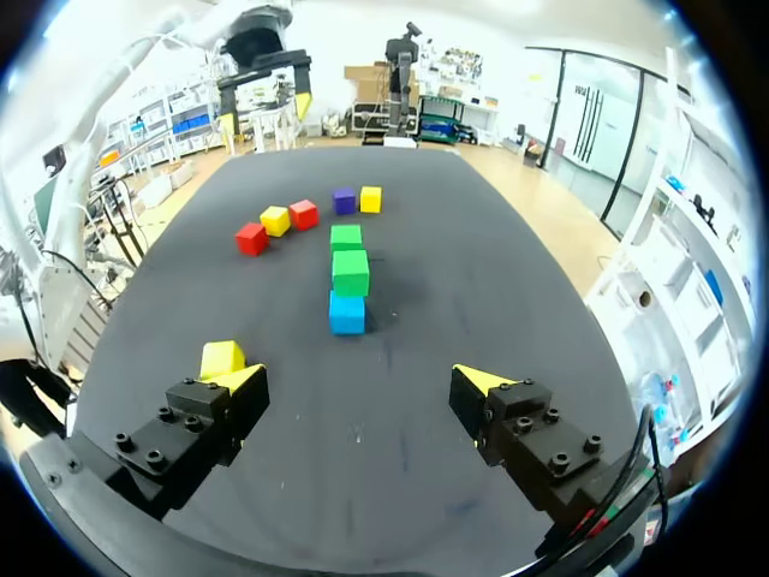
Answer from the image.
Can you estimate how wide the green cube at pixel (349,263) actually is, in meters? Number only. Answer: 0.030
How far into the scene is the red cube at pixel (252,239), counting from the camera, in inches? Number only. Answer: 11.5
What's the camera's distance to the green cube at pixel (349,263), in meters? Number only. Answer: 0.214
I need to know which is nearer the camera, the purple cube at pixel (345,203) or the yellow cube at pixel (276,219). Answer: yellow cube
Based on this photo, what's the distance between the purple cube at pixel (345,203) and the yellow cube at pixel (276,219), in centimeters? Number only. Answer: 10.7
